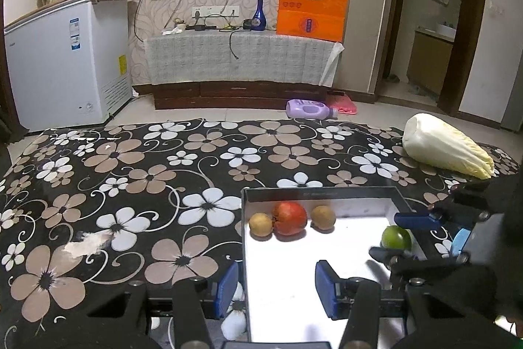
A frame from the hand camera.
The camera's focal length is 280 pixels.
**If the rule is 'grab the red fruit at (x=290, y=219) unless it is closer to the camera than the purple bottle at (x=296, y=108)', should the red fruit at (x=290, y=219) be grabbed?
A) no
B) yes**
A

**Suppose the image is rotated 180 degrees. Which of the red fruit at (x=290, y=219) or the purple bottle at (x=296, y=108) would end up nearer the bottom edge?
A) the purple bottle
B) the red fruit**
A

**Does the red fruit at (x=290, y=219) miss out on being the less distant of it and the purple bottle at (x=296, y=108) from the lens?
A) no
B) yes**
A

